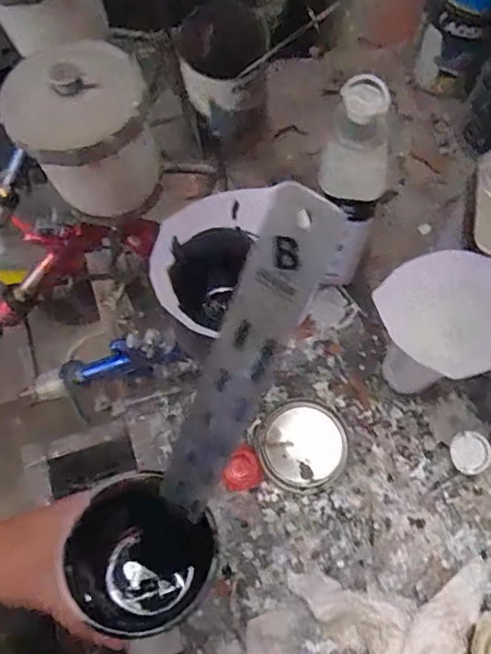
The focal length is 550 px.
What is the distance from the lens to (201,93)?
63.8cm

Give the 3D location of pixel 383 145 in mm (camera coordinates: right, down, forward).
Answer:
(137, -179, 541)

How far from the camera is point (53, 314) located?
4.841 feet

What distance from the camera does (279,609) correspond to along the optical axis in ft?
1.749

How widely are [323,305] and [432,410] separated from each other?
0.173m

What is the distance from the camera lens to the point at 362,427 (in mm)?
600

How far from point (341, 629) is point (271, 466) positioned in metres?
0.167

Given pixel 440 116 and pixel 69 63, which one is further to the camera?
pixel 440 116

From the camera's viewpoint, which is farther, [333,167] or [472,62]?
[472,62]

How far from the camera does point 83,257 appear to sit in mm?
597

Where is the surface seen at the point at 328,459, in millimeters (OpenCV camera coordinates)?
(88, 139, 574)

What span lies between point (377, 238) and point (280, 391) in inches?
9.78

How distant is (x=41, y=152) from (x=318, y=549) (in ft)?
1.433

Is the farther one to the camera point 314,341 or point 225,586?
point 314,341

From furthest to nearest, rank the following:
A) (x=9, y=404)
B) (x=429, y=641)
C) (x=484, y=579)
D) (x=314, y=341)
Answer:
1. (x=9, y=404)
2. (x=314, y=341)
3. (x=484, y=579)
4. (x=429, y=641)

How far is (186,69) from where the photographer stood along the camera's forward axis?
60.7 centimetres

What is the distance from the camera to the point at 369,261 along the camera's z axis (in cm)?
69.5

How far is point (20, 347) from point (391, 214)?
1.251 metres

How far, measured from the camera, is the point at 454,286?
0.494 metres

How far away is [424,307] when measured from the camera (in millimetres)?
496

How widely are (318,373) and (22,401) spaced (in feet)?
3.828

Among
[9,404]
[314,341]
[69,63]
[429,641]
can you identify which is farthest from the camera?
[9,404]

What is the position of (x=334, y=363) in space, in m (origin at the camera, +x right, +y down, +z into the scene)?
(0.104, 0.043, 0.632)
